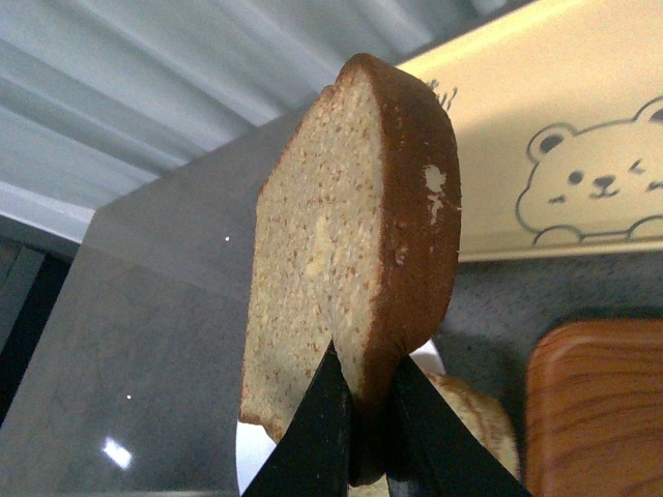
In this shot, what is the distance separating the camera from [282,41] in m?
0.47

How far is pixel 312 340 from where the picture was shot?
0.363 feet

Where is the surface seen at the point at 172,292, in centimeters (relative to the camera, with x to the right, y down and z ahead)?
(-24.9, 6.1, 64.4)

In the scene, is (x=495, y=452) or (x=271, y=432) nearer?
(x=271, y=432)

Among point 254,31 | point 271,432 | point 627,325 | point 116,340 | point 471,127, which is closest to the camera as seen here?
point 271,432

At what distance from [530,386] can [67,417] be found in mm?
772

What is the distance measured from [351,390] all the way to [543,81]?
0.33m

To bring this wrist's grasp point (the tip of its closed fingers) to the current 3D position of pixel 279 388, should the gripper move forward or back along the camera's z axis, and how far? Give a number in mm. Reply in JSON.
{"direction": "forward", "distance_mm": 32}

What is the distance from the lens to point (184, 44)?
50.5 cm

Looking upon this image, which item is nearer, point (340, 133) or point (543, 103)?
point (340, 133)

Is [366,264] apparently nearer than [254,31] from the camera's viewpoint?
Yes

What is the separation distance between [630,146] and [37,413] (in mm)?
1022

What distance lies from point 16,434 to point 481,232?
100.8 cm

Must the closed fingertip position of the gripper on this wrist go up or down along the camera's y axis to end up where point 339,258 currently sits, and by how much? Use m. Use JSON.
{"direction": "up", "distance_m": 0.021}

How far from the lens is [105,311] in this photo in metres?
0.79

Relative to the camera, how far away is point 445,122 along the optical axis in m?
0.10

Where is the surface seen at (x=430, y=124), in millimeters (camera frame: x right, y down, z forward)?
(22, -29, 91)

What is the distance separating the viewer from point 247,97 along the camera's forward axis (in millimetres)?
589

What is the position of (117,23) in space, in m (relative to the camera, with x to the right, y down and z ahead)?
(-0.255, -0.275, 0.487)

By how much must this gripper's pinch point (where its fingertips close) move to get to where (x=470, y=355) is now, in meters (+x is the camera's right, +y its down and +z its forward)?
(0.085, 0.046, 0.174)

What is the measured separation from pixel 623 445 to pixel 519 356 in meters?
0.07

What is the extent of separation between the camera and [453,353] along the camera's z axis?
0.932ft

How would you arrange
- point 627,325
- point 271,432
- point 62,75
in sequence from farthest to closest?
point 62,75 → point 627,325 → point 271,432

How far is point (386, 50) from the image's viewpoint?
46.0 cm

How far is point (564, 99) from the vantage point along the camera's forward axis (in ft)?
0.98

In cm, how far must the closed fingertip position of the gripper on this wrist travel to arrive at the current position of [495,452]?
12.2

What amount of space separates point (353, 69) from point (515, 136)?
0.834ft
